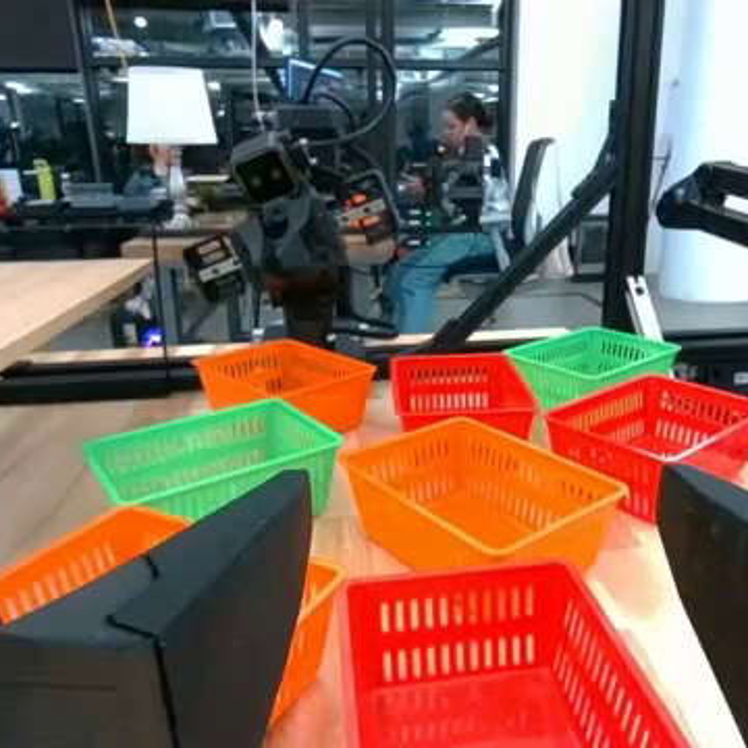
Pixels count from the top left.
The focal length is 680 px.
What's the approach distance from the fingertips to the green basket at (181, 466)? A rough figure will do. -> Approx. 0.36 m.
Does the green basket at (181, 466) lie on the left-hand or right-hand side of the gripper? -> That's left.
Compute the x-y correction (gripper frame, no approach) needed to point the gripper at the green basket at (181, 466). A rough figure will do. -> Move 0.19 m to the left and 0.18 m down.
